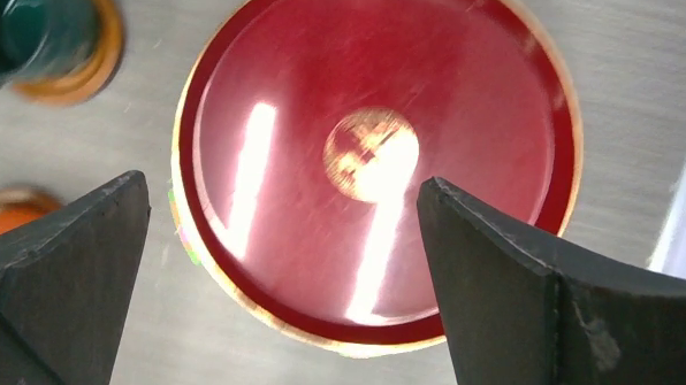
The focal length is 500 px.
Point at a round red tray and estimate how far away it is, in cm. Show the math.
Location: (381, 78)
Endpoints: (220, 282), (524, 8)
Span in pixels = √((524 − 220)² + (282 − 8)²) = 409 px
Physical span ≈ 31.1 cm
Distance from the camera = focal length × physical span ÷ span in pixels = 500 × 31.1 ÷ 409 = 38.0 cm
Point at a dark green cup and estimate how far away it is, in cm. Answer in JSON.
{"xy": [8, 15], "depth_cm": 37.9}
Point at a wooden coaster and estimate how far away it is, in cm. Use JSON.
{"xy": [69, 90], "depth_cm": 39.5}
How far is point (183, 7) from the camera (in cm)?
39.6
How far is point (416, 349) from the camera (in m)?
0.407
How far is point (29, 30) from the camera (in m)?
0.383
